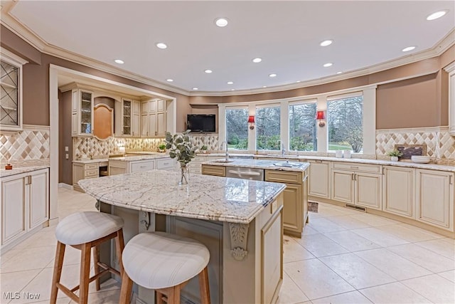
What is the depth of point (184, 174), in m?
1.866
